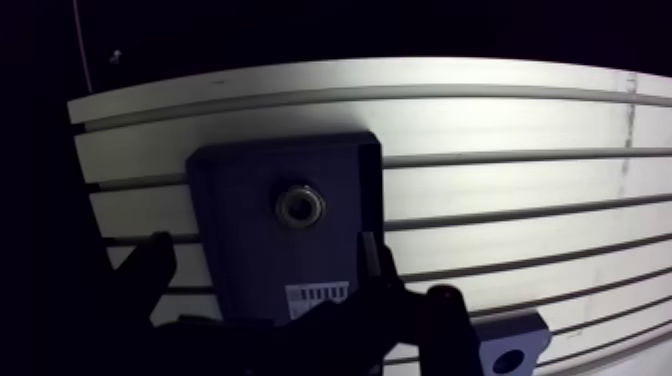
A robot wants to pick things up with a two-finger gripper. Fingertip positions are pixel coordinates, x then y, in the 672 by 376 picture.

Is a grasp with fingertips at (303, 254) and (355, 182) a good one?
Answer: No

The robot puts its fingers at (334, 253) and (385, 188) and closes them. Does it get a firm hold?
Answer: No

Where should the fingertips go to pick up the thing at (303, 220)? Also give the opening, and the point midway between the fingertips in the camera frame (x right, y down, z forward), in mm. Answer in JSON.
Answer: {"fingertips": [[261, 178], [337, 226]], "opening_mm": 64, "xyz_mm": [-22, 3, 268]}

